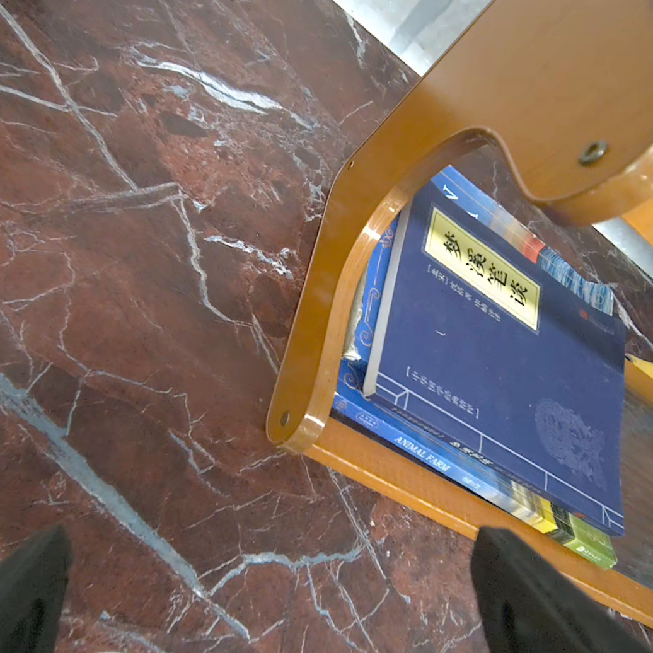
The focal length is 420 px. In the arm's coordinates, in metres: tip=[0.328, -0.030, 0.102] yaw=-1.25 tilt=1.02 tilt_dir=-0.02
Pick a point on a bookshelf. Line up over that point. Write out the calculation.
Bookshelf: at (568, 80)
Going straight down, the gripper lands at: (160, 545)
Offset right in the image ≈ 0.068 m
Offset up in the image ≈ 0.115 m
Image right, in the arm's axes = (cos(yaw), sin(yaw)) = (cos(-1.25), sin(-1.25)) = (0.315, -0.949)
Image up, in the arm's axes = (-sin(yaw), cos(yaw)) = (0.949, 0.315)
Move = offset right × image right + offset up × image up = 0.068 × (0.315, -0.949) + 0.115 × (0.949, 0.315) = (0.131, -0.028) m
New position = tip + move = (0.328, -0.030) + (0.131, -0.028) = (0.459, -0.058) m
Distance to move = √(0.131² + (-0.028)²) = 0.134 m
Lined up already (within 0.02 m)? 0.134 ≥ 0.02, so no
